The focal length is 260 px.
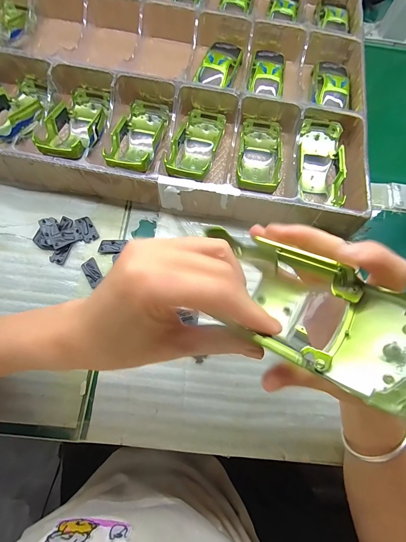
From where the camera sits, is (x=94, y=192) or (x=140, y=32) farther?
(x=140, y=32)

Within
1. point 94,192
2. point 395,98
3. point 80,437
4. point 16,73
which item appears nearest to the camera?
point 80,437

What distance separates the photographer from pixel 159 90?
1.119ft

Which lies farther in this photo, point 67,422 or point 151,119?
point 151,119

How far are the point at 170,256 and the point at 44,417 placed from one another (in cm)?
24.4

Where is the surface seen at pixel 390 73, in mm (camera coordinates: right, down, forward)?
(331, -349, 461)

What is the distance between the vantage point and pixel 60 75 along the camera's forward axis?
33.9 cm

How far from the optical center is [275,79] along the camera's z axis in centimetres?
36.2

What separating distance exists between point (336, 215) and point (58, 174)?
317mm

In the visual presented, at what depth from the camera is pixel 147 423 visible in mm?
259

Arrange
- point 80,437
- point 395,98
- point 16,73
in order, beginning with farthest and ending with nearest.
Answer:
point 395,98 > point 16,73 > point 80,437

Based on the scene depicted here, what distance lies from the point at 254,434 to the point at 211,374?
7.2 cm

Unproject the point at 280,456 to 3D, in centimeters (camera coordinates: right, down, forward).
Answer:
(7.6, 18.3, 25.8)

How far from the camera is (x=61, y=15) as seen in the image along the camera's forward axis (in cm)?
41.0

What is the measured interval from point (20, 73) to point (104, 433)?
1.554 feet

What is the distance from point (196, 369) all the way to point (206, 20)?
1.611ft

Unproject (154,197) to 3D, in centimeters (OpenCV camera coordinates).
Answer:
(-6.2, -9.3, 33.1)

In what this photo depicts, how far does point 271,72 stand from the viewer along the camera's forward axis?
358mm

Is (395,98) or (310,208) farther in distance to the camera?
(395,98)

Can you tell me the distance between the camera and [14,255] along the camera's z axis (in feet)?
0.991

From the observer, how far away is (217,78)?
36.5cm

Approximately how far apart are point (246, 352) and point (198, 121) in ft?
1.110

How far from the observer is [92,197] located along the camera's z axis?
0.333 metres
